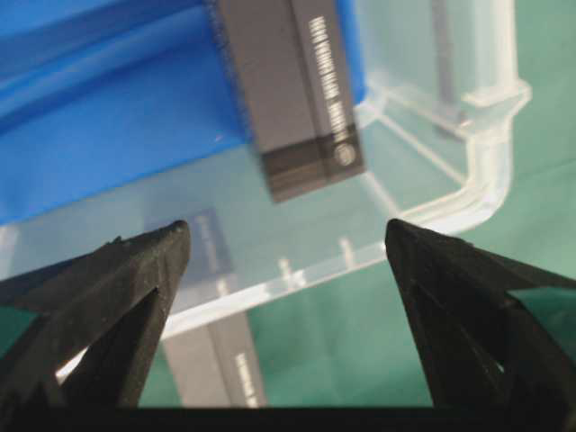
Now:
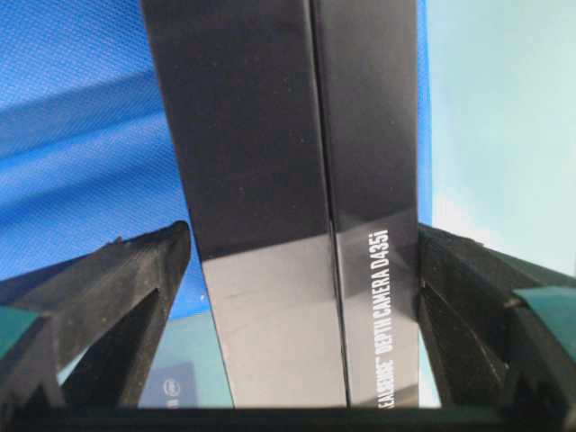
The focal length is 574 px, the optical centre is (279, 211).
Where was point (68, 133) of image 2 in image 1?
[118, 30]
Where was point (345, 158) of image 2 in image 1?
out of view
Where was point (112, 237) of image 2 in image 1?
[148, 100]
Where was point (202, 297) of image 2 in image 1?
[208, 141]
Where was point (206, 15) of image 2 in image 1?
out of view
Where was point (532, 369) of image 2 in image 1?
on the gripper
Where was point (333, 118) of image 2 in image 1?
out of view
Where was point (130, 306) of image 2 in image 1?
on the gripper
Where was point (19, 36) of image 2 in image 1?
out of view
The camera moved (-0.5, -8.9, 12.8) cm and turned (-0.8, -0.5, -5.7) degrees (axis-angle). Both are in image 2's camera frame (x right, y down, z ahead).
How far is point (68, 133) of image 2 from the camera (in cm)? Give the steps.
In image 1: (118, 30)
Lens distortion: small
Without the rotation = (118, 30) rotated by (0.8, 0.5, 5.7) degrees = (142, 7)
Shift in y = 7 - 133 = -126 px
Pixels from centre = 7 - 211 = -204 px
Depth = (focal length * move down - pixels from centre * move ahead) / shift = (574 * (-8.9) - (-204) * 12.8) / (-126) = (-5108.6 - (-2611.2)) / (-126) = -2497.4 / (-126) = 19.8 cm
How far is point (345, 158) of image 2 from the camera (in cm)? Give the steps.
In image 1: out of view, so can't triangulate
Depth by eye: about 11.9 cm
